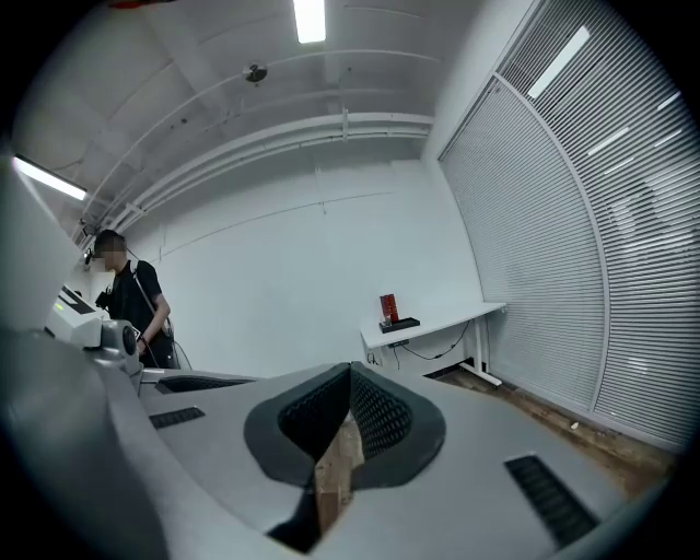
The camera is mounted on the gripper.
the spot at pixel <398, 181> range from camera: 173 centimetres.
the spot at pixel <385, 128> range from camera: 137 centimetres.
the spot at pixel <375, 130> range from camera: 137 centimetres.
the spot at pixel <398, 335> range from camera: 106 centimetres.
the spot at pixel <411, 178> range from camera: 174 centimetres.
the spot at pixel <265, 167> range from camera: 171 centimetres.
